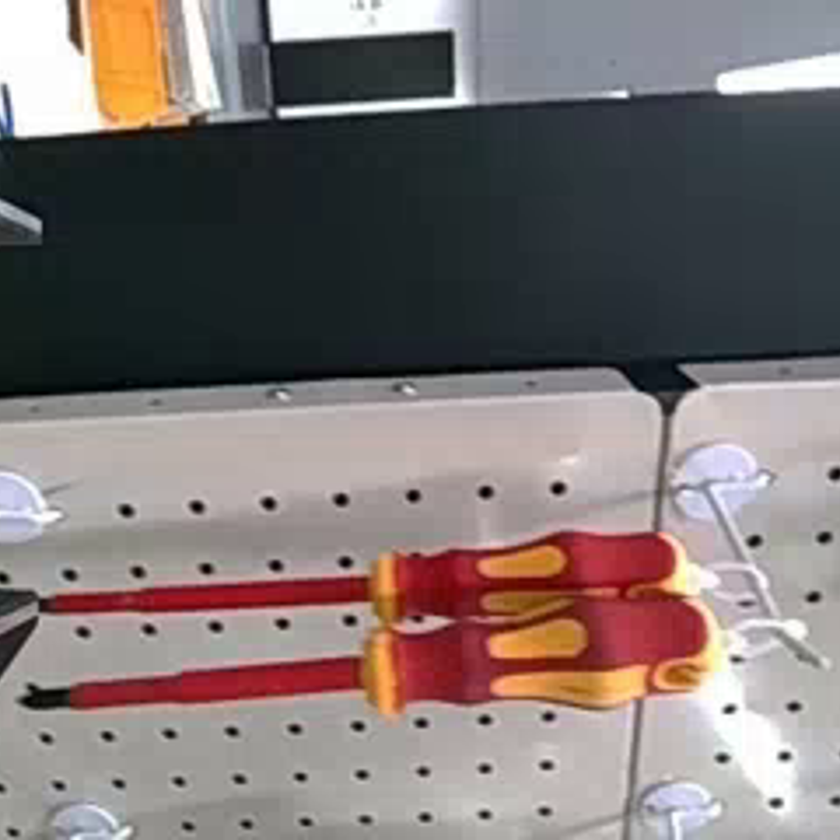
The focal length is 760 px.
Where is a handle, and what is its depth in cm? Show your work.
Position in the image: (593, 656)
Endpoints: (365, 658), (722, 652)
Span in pixels = √((722 − 365)² + (658 − 652)²) = 357 px
Physical span ≈ 9.9 cm
Depth = focal length × physical span / span in pixels = 760 × 9.9 / 357 = 21.1 cm
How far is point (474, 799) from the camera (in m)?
0.362
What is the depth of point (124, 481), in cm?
30.2
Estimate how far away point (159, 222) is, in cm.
30.4
